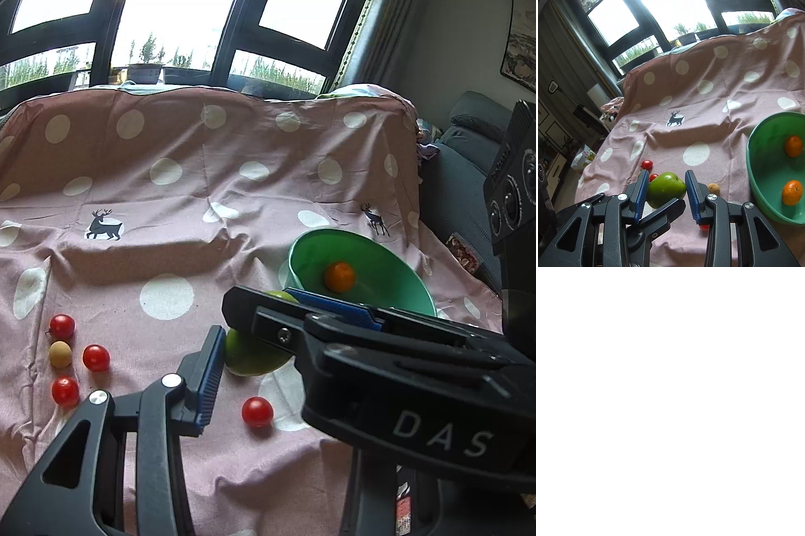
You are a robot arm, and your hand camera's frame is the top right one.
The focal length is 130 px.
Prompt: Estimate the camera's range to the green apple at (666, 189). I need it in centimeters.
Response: About 9.8 cm.

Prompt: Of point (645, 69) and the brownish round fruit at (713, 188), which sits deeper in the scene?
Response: Point (645, 69), I'd say.

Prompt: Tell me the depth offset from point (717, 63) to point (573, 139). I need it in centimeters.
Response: It's 141.3 cm deeper.

